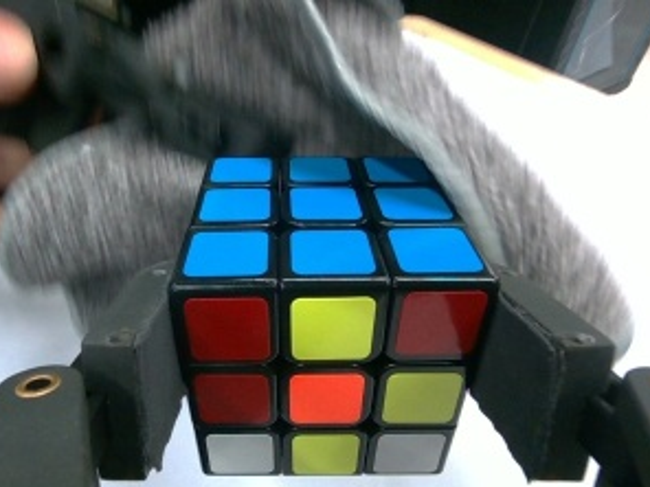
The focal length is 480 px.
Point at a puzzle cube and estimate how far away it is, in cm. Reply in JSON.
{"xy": [330, 319], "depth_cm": 8.0}
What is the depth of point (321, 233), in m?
0.087
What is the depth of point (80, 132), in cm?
16.3
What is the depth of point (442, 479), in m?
0.202
